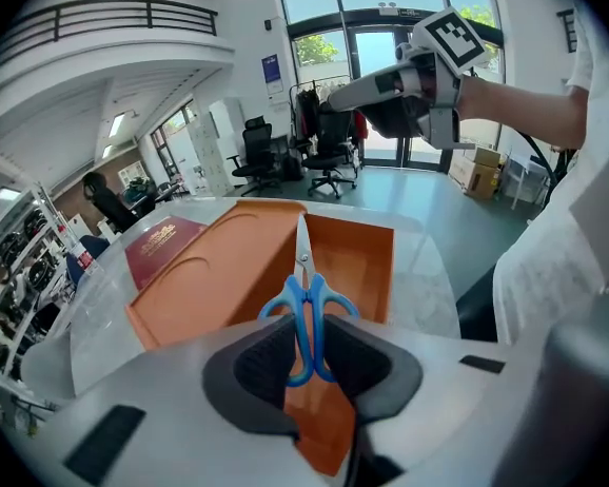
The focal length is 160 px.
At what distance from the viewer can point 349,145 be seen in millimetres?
1758

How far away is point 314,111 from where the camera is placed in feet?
6.591

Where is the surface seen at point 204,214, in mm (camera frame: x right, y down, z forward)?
(-324, -92, 466)

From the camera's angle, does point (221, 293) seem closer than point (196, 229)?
Yes

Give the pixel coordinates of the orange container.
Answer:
[362, 251]

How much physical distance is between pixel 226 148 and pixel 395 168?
10.491 feet

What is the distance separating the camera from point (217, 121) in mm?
2356

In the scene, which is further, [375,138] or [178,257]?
[375,138]

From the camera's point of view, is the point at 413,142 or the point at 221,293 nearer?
the point at 221,293

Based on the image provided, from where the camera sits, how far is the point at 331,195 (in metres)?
2.001

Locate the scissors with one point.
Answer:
[306, 298]

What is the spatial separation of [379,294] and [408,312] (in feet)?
0.142

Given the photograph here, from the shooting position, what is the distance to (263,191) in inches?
98.21

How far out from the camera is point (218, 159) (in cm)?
288.2

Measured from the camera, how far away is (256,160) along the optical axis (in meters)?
2.193

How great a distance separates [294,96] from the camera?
2018 millimetres

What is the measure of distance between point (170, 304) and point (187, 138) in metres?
5.187

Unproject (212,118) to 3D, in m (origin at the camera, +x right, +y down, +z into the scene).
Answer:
(-1.788, -2.382, 2.316)

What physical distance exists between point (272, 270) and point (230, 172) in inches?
140.68
